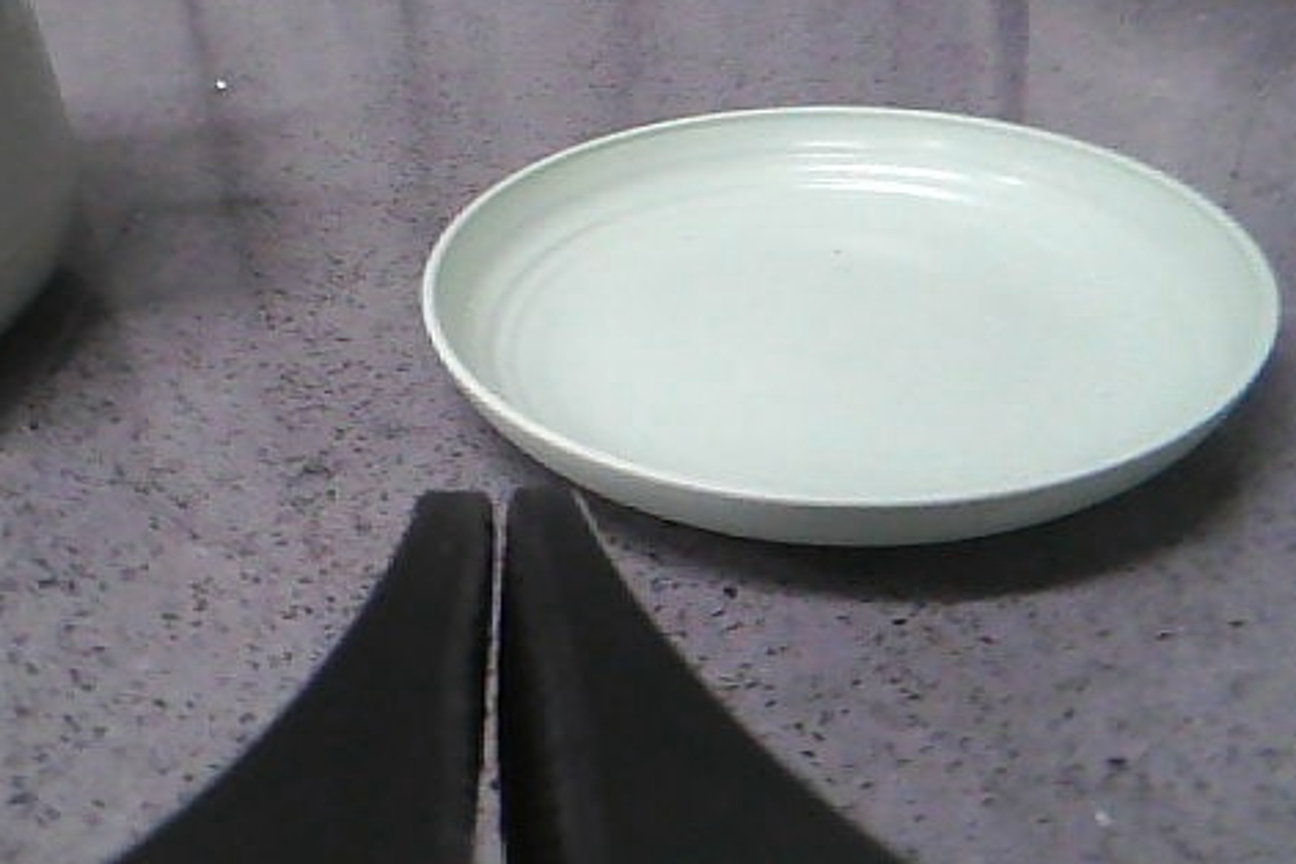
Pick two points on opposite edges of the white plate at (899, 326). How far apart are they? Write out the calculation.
Real size: about 18.4 cm
Edges: (427, 326), (1275, 326)
Size in pixels = 1275 - 427 = 848 px
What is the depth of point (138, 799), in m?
0.245
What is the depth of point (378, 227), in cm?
44.8
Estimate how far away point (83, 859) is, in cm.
23.5
